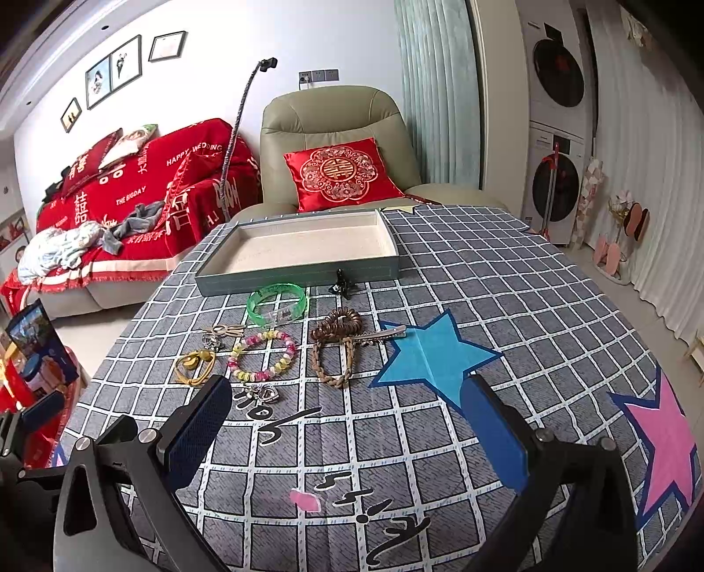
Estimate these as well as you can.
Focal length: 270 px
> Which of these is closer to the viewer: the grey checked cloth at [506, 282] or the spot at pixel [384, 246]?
Of the grey checked cloth at [506, 282] and the spot at pixel [384, 246], nearest the camera position is the grey checked cloth at [506, 282].
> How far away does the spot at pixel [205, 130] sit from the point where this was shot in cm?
The range from the camera to the spot at pixel [205, 130] is 125.3 cm.
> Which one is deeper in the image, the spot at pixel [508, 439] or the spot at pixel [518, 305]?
Between the spot at pixel [518, 305] and the spot at pixel [508, 439], the object deeper in the scene is the spot at pixel [518, 305].
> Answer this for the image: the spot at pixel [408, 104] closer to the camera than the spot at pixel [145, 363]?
no
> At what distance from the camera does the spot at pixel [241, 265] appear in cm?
The depth of the spot at pixel [241, 265] is 42.4 cm.
